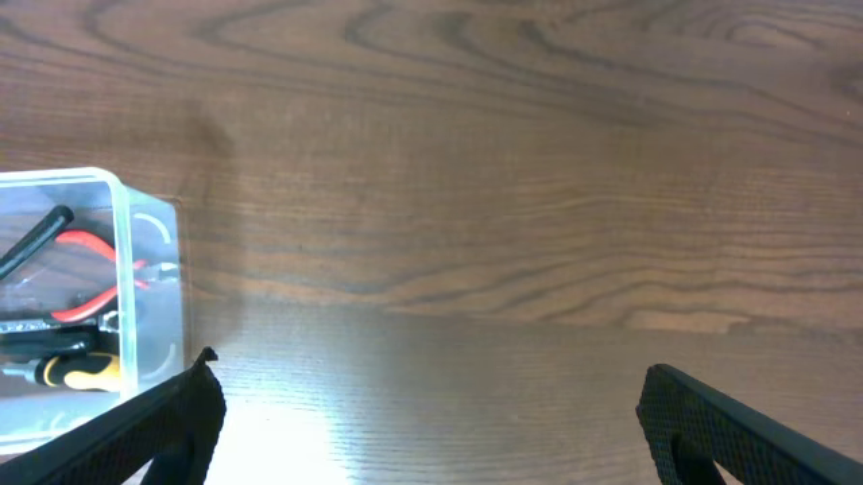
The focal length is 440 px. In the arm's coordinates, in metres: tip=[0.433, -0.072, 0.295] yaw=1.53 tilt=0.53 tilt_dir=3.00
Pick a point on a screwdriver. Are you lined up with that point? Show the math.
Screwdriver: pixel (85, 371)
Where the gripper would land: (410, 313)
Offset right in the image ~ -0.263 m
Offset up in the image ~ -0.046 m
Image right, in the arm's axes = (cos(yaw), sin(yaw)) = (cos(1.53), sin(1.53)) = (0.041, 0.999)
Image up, in the arm's axes = (-sin(yaw), cos(yaw)) = (-0.999, 0.041)
Move = offset right * image right + offset up * image up = -0.263 * (0.041, 0.999) + (-0.046) * (-0.999, 0.041) = (0.035, -0.265) m
New position = tip + move = (0.433, -0.072) + (0.035, -0.265) = (0.468, -0.337) m
Distance to move = sqrt(0.035**2 + (-0.265)**2) = 0.267 m
Lined up (within 0.02 m)? 0.267 >= 0.02, so no
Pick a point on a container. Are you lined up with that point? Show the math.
Container: pixel (64, 275)
Where the gripper would land: (410, 313)
Offset right in the image ~ -0.311 m
Offset up in the image ~ 0.032 m
Image right, in the arm's axes = (cos(yaw), sin(yaw)) = (cos(1.53), sin(1.53)) = (0.041, 0.999)
Image up, in the arm's axes = (-sin(yaw), cos(yaw)) = (-0.999, 0.041)
Move = offset right * image right + offset up * image up = -0.311 * (0.041, 0.999) + 0.032 * (-0.999, 0.041) = (-0.045, -0.309) m
New position = tip + move = (0.433, -0.072) + (-0.045, -0.309) = (0.388, -0.381) m
Distance to move = sqrt((-0.045)**2 + (-0.309)**2) = 0.312 m
Lined up (within 0.02 m)? 0.312 >= 0.02, so no
